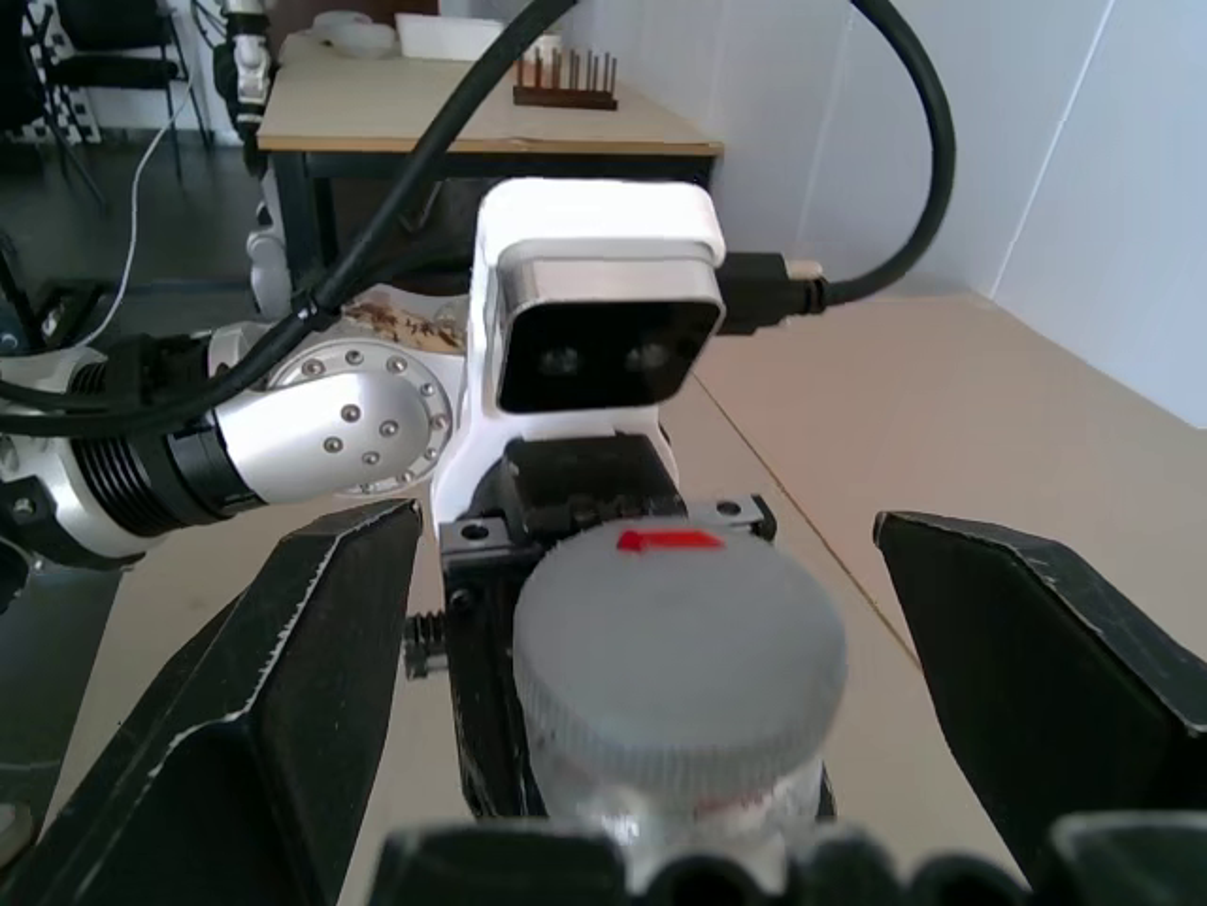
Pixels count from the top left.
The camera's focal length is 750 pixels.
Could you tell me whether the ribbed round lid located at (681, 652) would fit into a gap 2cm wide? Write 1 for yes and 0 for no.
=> 0
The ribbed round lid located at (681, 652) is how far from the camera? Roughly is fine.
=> 9cm
